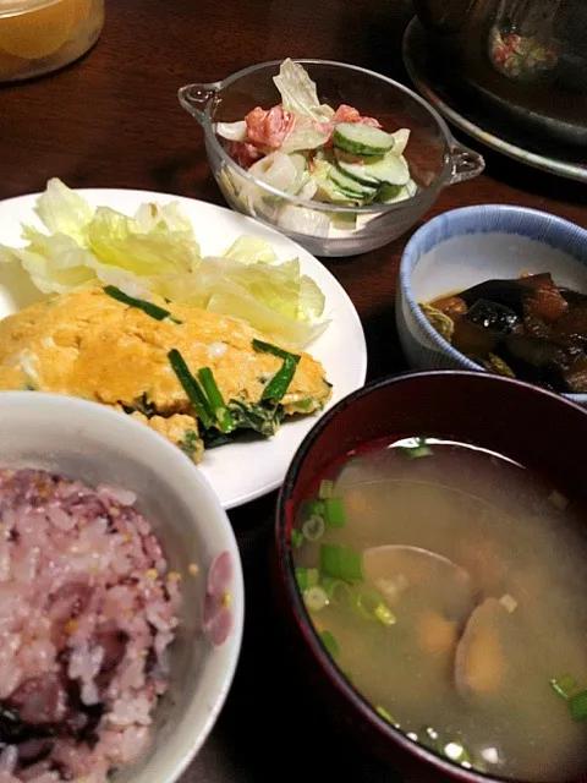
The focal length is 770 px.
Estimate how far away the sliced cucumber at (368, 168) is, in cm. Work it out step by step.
Endpoints: (337, 162), (409, 172)
Actual span: about 4.0 cm
Apparent span = sqrt((409 - 337)^2 + (172 - 162)^2) = 73 px
Depth = focal length * actual span / apparent span = 770 * 4.0 / 73 = 42.2 cm
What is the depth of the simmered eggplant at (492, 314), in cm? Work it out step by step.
Endpoints: (468, 309), (516, 325)
Actual span: about 2.2 cm
Apparent span = sqrt((516 - 468)^2 + (325 - 309)^2) = 51 px
Depth = focal length * actual span / apparent span = 770 * 2.2 / 51 = 33.2 cm
